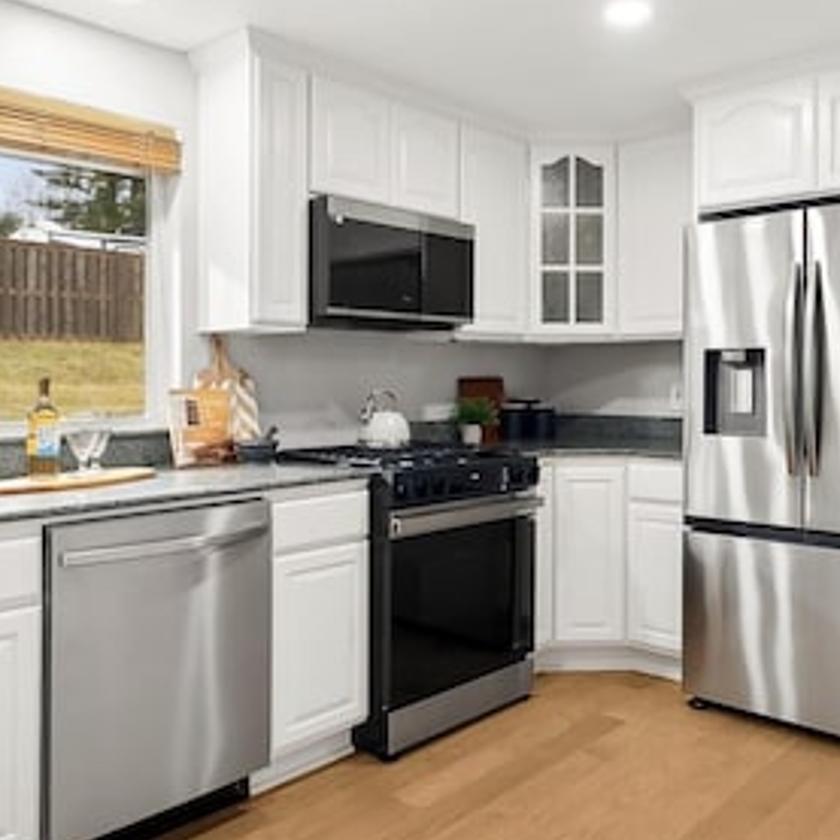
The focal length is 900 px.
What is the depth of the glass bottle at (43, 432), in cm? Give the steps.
Endpoints: (40, 377), (43, 475)
True span ~ 29.1 cm
Span in the image = sqrt((43 - 40)**2 + (475 - 377)**2) = 98 px
Depth = focal length * true span / span in the image = 900 * 29.1 / 98 = 267.2 cm
